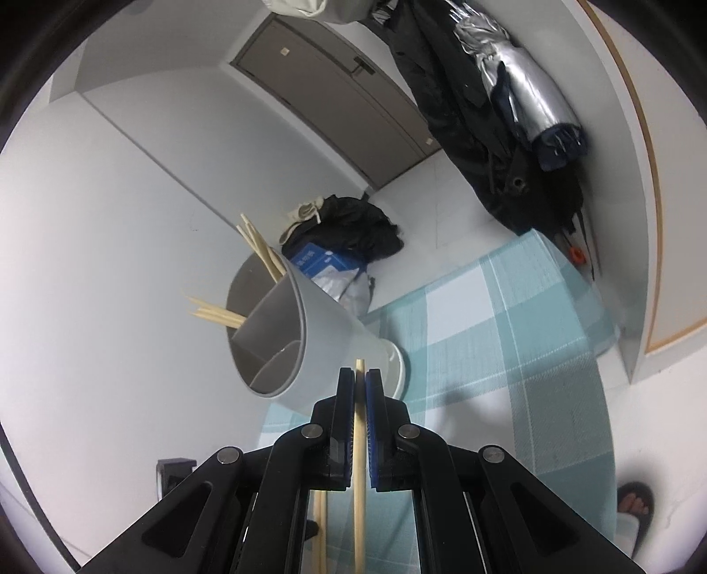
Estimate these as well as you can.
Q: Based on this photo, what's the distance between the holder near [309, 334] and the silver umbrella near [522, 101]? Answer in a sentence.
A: A string stretched from the holder near [309, 334] to the silver umbrella near [522, 101] would measure 12.0 in.
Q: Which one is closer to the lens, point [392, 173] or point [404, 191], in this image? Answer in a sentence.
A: Looking at point [392, 173] and point [404, 191], the camera sits closer to point [404, 191].
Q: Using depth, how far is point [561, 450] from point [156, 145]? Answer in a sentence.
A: The direct distance between point [561, 450] and point [156, 145] works out to 73.3 in.
